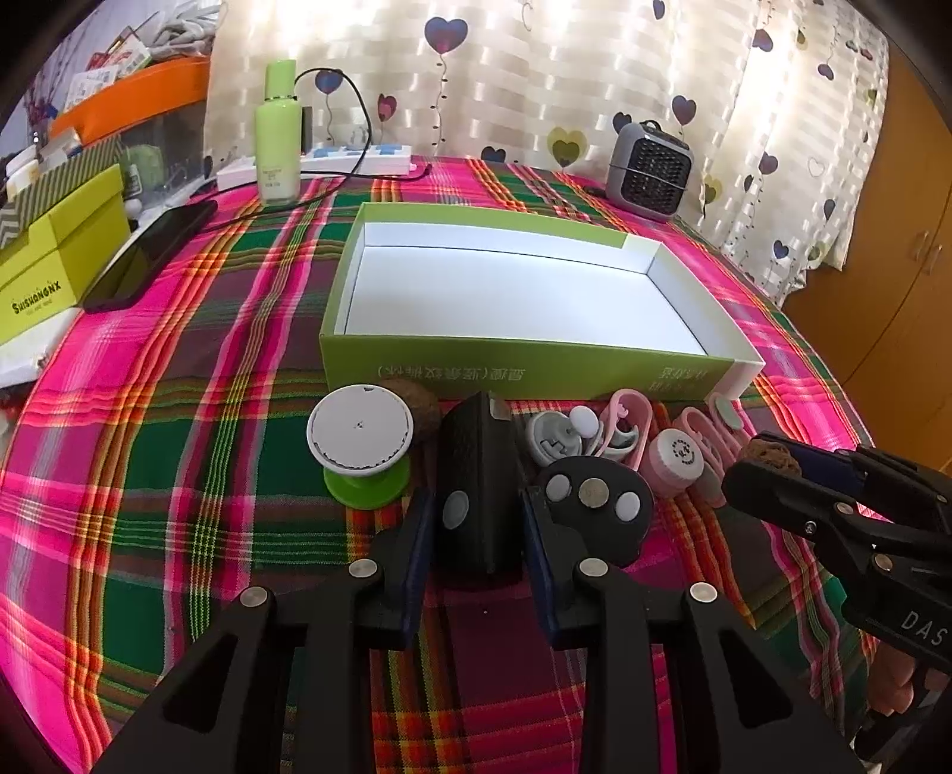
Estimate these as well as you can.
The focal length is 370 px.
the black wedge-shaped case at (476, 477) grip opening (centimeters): 2.8
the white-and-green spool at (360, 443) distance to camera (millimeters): 107
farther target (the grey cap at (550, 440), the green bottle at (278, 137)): green bottle
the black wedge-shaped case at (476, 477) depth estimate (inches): 4.3
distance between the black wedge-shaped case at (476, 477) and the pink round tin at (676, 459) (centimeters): 8.9
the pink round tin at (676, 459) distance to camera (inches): 5.4
